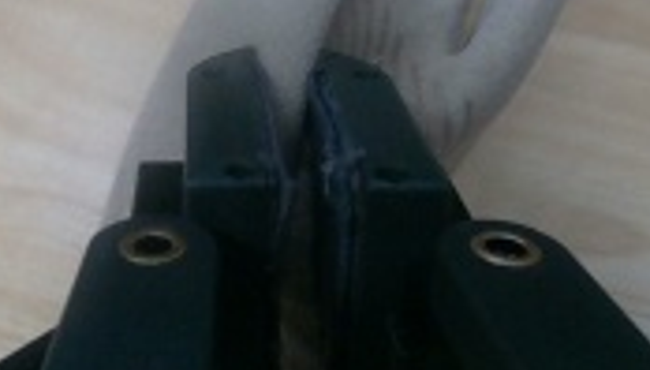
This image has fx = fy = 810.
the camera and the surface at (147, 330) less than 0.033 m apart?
Nope.

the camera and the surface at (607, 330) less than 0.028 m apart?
Nope.

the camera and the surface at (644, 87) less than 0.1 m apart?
Nope.

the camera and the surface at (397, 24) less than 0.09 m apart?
Nope.

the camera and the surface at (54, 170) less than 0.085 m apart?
Nope.

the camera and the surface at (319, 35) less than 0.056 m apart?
Nope.

